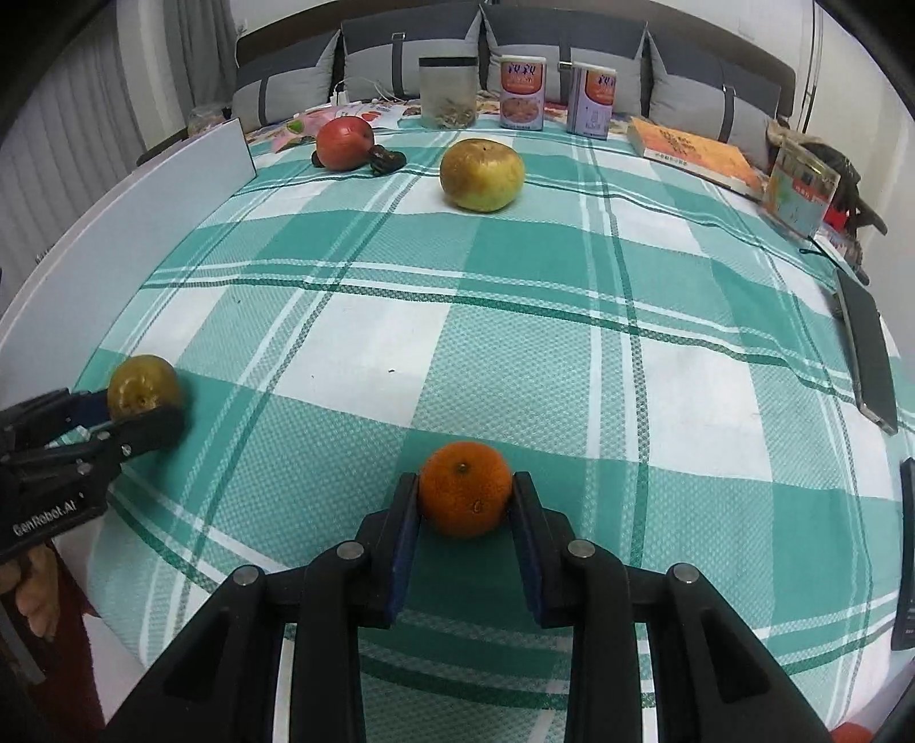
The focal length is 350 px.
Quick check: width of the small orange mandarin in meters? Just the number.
0.029
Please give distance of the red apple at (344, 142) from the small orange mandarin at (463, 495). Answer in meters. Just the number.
0.360
